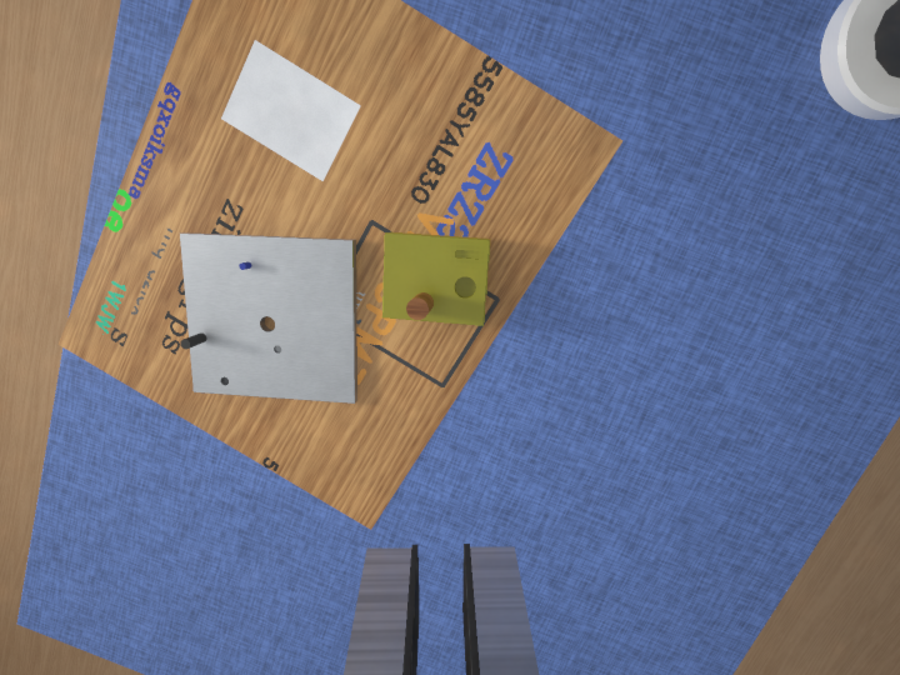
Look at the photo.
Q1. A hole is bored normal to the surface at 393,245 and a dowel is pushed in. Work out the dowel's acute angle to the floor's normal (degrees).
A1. 0°

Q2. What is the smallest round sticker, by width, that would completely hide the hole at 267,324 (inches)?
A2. 0.5 inches

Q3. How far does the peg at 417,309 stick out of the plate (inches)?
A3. 1.1 inches

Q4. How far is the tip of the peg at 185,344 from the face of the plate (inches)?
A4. 0.9 inches

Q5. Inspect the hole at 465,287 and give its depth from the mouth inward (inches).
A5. 0.2 inches

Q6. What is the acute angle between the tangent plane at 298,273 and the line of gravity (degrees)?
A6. 90°

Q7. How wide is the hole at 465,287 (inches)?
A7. 0.6 inches

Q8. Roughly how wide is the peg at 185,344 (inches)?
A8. 0.3 inches

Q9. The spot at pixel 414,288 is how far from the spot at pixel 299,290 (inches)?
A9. 3.8 inches

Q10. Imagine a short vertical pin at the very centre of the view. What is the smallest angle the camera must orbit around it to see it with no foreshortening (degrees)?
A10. 76°

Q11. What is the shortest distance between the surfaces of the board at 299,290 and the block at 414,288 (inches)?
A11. 1.0 inches

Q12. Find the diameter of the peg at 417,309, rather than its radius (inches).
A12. 0.6 inches

